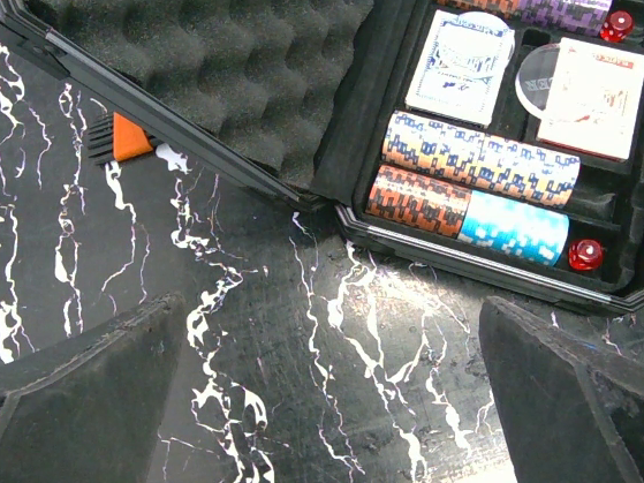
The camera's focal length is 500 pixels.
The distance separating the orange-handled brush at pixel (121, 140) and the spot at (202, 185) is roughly 8.0 centimeters.
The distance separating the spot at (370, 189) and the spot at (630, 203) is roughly 18.1 centimeters.
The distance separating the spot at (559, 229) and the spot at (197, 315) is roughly 26.8 centimeters.
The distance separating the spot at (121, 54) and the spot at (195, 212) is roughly 17.2 centimeters.
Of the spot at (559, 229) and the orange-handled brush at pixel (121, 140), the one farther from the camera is the orange-handled brush at pixel (121, 140).
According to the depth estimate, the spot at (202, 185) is 41.3 centimeters from the camera.
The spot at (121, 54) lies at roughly 25.1 centimeters from the camera.
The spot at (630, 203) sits 33.7 centimeters from the camera.
